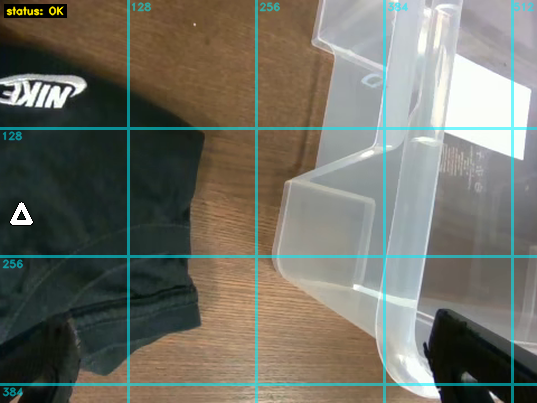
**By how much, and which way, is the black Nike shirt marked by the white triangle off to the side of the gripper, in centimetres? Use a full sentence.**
Compared with the fingertips, the black Nike shirt marked by the white triangle sits off to the side by 10.7 centimeters left.

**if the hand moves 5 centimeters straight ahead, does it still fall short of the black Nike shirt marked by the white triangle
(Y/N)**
Y

